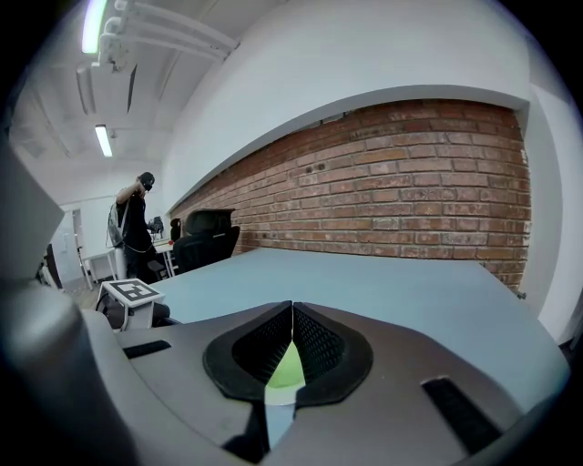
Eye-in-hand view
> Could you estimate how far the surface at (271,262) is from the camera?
24.5 inches
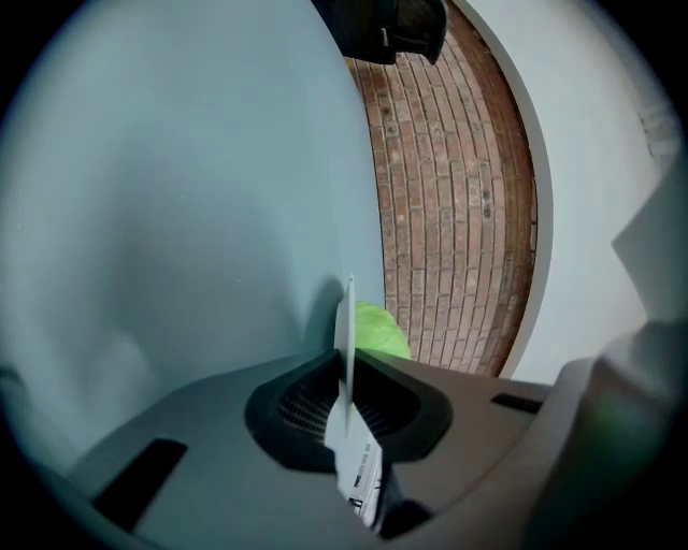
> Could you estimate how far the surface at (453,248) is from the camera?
21.7 inches
